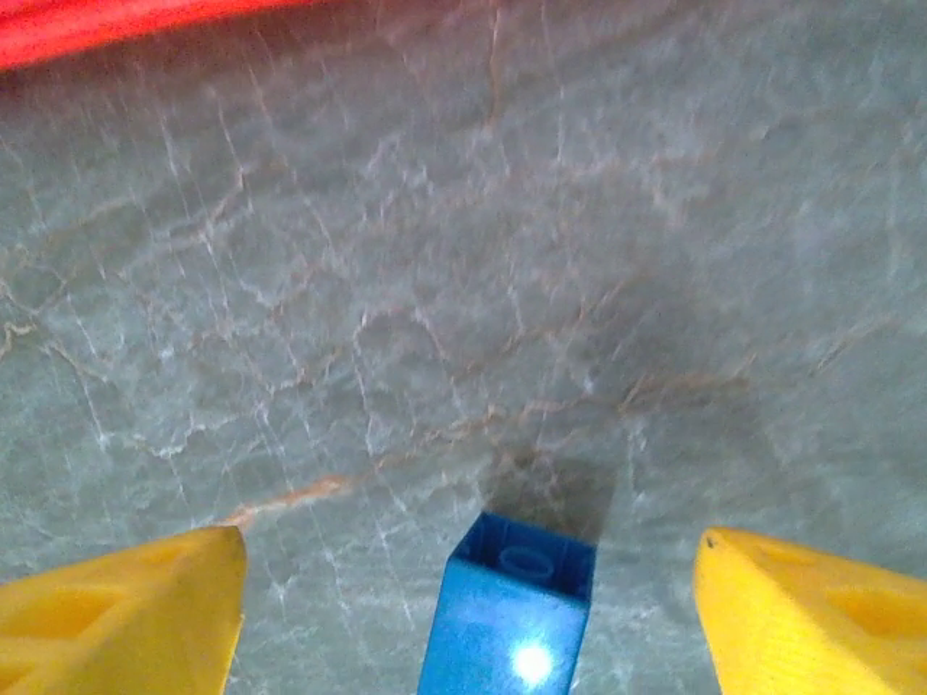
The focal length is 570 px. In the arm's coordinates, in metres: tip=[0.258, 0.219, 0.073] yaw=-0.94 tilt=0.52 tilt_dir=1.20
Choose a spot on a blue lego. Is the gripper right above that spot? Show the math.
Blue lego: at (516, 587)
Spot straight below the gripper: (536, 471)
Error right in the image: about 0.001 m
Error up in the image: about -0.017 m
Image right, in the arm's axes = (cos(yaw), sin(yaw)) = (cos(-0.94), sin(-0.94)) = (0.590, -0.808)
Image up, in the arm's axes = (-sin(yaw), cos(yaw)) = (0.808, 0.590)
Move = error right * image right + error up * image up = 0.001 * (0.590, -0.808) + (-0.017) * (0.808, 0.590) = (-0.013, -0.011) m
Target = tip + move = (0.258, 0.219) + (-0.013, -0.011) = (0.245, 0.208) m
Length of the move = sqrt((-0.013)^2 + (-0.011)^2) = 0.017 m
Lined up (within 0.02 m)? 0.017 < 0.02, so yes
